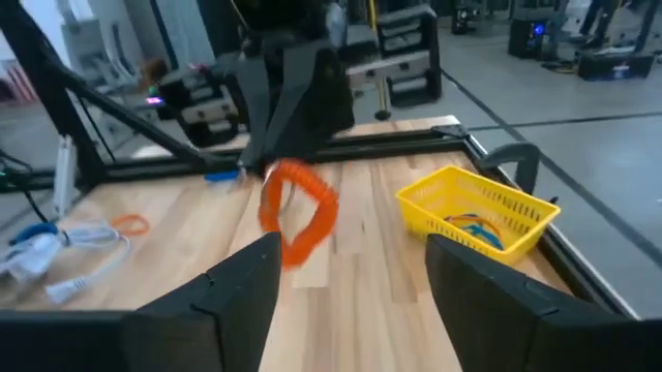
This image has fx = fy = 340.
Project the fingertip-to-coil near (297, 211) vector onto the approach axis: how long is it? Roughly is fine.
38 centimetres in the pointing direction.
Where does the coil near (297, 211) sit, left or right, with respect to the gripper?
I'm going with left.
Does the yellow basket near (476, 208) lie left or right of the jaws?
Right, no doubt.
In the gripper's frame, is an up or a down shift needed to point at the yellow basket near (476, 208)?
The gripper should go down.
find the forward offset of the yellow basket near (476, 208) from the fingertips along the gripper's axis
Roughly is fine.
Close to 32 centimetres.
